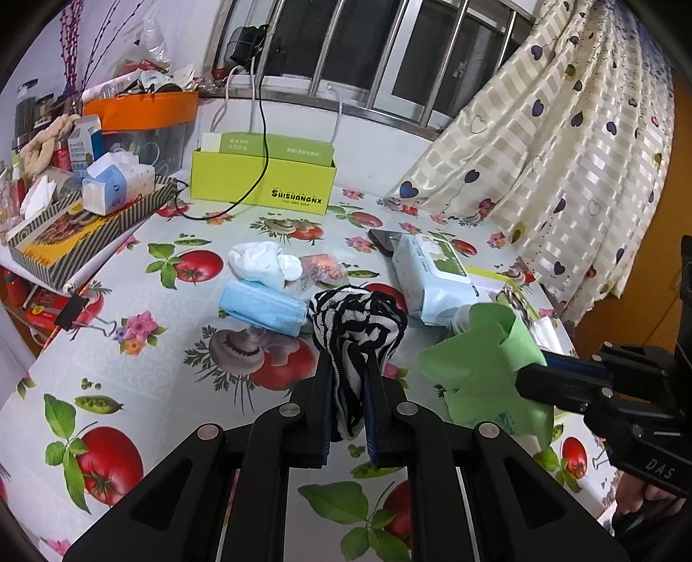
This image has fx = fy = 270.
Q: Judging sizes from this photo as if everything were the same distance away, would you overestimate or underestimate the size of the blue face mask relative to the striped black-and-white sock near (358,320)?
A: underestimate
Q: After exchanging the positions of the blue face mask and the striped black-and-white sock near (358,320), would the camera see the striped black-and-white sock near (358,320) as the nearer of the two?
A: no
